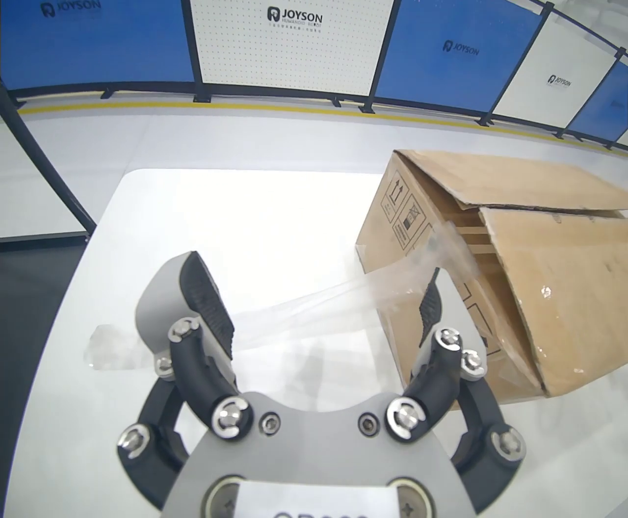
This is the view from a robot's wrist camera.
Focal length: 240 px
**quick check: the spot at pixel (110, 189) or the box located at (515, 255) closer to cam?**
The box located at (515, 255)

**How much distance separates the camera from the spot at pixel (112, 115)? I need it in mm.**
~1577 millimeters

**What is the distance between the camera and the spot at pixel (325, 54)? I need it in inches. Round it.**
~72 inches

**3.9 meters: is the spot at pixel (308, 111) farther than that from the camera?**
Nope

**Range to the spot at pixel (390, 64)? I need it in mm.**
~1958 millimeters

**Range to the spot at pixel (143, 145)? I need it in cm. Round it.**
~142 centimeters

